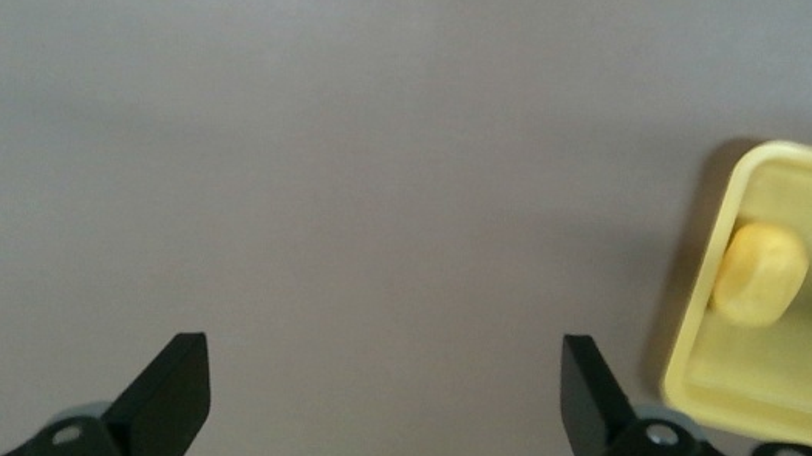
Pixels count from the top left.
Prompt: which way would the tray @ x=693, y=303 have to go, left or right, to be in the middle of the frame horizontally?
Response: left

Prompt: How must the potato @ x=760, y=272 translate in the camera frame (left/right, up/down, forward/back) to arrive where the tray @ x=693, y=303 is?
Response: 0.042 metres left; 0.034 metres down; 0.030 metres forward

